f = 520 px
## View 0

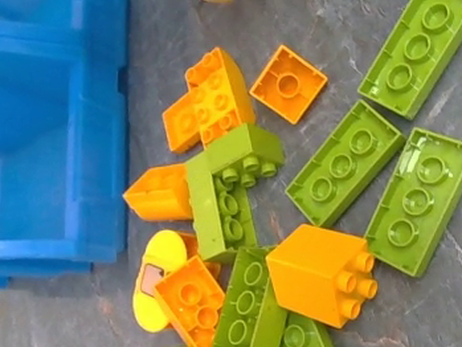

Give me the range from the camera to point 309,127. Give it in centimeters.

I'd say 30 cm.

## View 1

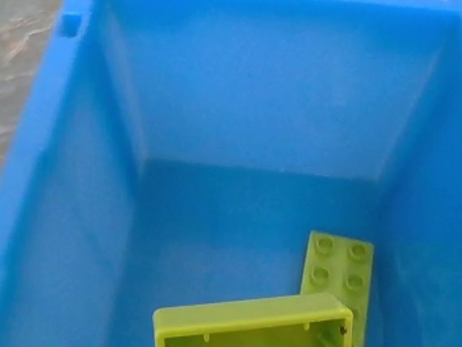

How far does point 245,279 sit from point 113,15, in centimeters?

Close to 13 cm.

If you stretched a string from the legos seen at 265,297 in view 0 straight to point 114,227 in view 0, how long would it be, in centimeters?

Just about 15 cm.

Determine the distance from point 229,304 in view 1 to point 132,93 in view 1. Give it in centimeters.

Just about 17 cm.

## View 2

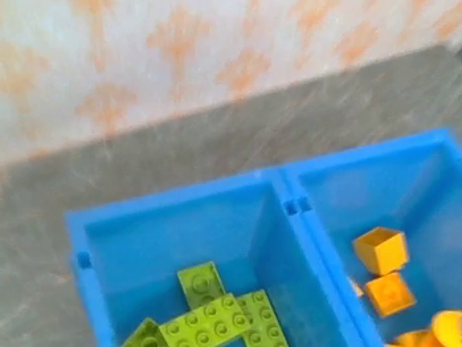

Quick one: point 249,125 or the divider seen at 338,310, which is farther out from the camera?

Point 249,125 is further.

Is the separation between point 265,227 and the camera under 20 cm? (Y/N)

N

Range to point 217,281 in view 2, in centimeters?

Approximately 43 cm.

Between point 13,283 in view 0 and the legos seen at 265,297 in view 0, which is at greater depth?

Looks like point 13,283 in view 0.

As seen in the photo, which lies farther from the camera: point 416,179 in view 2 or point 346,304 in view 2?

It would be point 416,179 in view 2.

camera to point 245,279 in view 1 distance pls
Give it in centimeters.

I'd say 25 cm.

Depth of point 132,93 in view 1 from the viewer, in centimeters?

It's about 24 cm away.

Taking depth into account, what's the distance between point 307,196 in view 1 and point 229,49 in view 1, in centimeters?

Around 9 cm.

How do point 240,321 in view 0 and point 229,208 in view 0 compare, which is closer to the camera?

That's point 240,321 in view 0.

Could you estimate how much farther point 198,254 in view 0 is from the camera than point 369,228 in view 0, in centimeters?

Just about 5 cm.

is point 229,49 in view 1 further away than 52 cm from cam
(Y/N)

N

